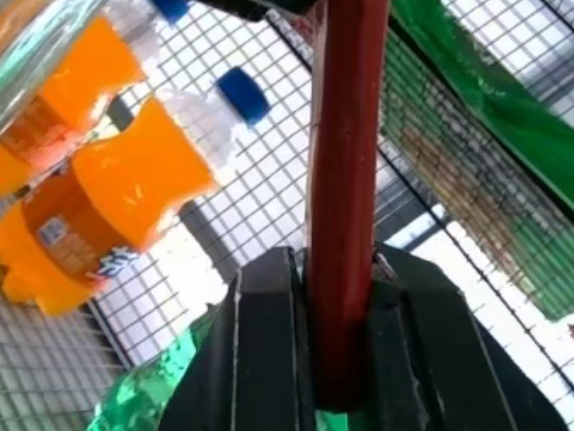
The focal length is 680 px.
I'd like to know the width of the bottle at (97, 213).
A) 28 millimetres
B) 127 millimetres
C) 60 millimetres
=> C
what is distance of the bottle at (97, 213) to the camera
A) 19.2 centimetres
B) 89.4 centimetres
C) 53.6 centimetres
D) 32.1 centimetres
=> D
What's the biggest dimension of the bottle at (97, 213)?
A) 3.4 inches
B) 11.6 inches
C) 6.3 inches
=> C
